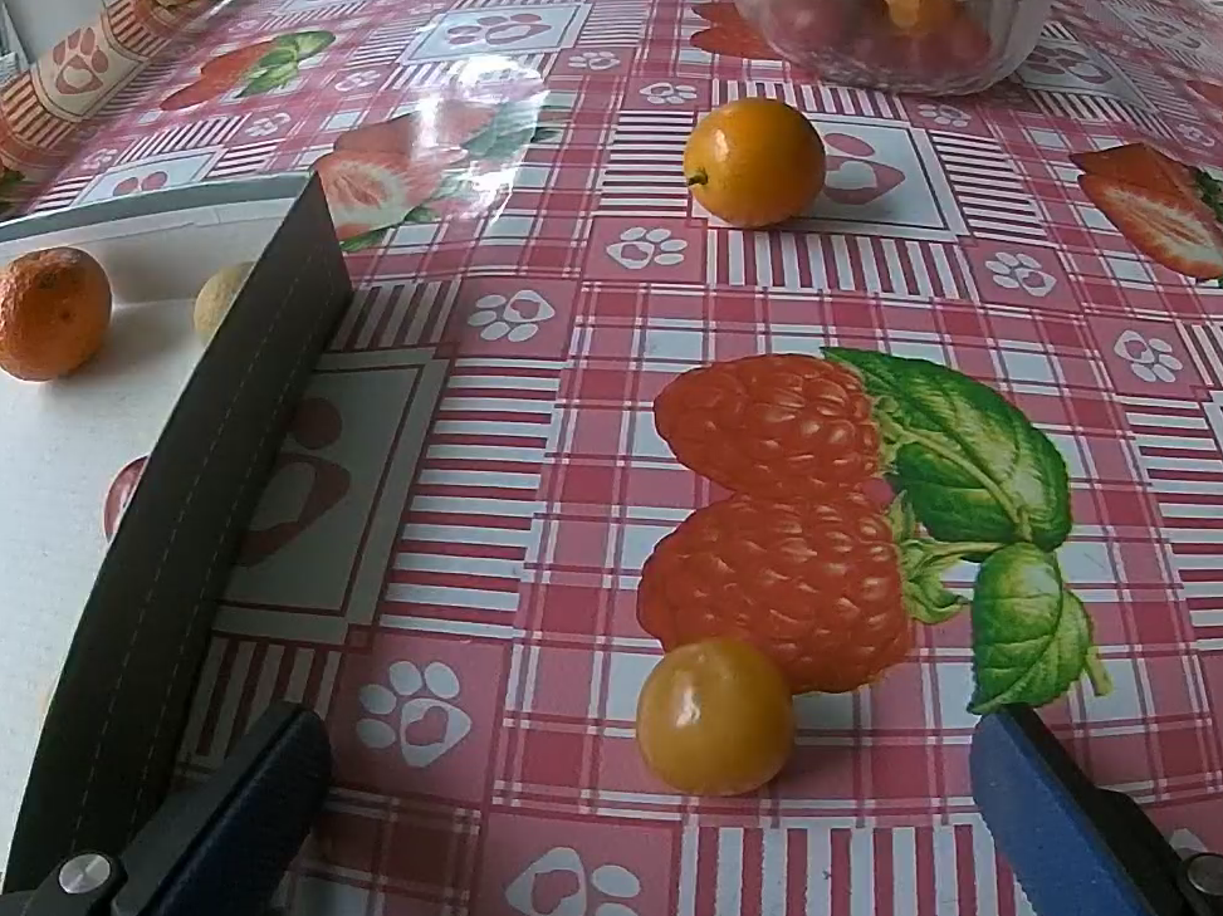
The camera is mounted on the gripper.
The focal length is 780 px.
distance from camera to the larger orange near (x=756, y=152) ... 17.0 cm.
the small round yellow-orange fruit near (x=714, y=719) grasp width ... 2.1 cm.
